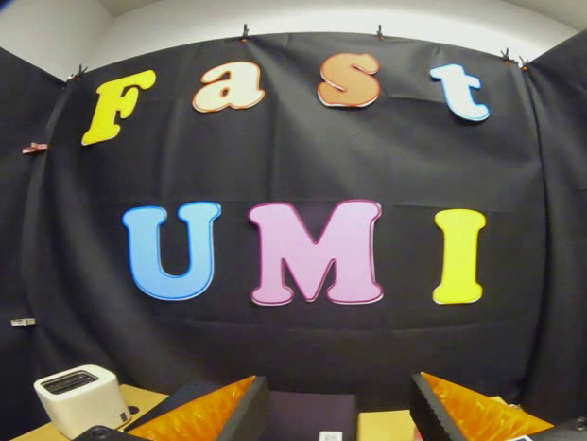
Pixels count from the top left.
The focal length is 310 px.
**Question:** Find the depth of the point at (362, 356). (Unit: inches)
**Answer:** 30.0 inches, roughly.

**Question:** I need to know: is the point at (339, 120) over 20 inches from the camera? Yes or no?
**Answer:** Yes.

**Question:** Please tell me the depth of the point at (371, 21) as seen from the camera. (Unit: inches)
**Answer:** About 37.5 inches from the camera.

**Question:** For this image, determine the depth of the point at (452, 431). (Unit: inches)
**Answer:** I'd estimate 2.7 inches.

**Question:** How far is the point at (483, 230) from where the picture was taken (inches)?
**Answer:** Depth: 30.6 inches.

